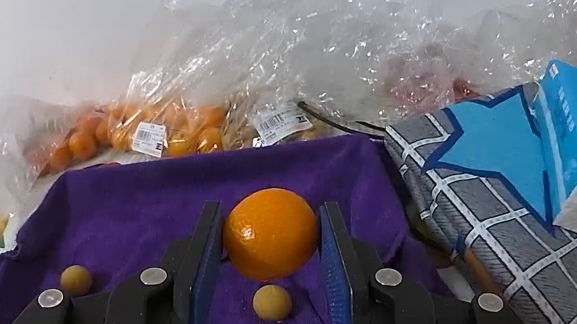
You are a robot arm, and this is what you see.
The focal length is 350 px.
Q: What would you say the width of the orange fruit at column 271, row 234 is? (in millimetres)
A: 32 millimetres, roughly.
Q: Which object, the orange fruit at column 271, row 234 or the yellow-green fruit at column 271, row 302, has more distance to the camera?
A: The yellow-green fruit is the more distant one.
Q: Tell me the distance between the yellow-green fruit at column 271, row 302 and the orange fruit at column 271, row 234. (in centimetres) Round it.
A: My estimate is 11 centimetres.
